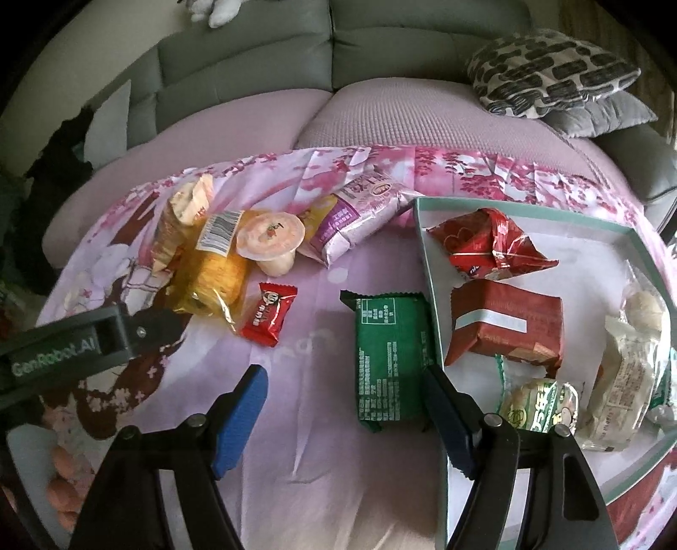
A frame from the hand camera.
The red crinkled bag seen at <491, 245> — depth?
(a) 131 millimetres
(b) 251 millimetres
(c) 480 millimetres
(a)
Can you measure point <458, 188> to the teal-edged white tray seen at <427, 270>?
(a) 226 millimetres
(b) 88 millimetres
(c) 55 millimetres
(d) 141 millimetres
(d)
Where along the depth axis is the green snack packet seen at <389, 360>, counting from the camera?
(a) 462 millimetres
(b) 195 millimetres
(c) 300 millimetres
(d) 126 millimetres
(d)
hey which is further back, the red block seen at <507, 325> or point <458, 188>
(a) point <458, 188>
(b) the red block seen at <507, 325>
(a)
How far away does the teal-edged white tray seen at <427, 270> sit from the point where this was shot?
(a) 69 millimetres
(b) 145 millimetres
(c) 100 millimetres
(b)
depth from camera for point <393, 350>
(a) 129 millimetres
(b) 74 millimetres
(a)
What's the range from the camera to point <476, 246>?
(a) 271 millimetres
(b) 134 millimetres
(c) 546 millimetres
(b)
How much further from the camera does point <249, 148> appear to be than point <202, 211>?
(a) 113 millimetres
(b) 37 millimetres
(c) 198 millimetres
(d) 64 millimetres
(c)
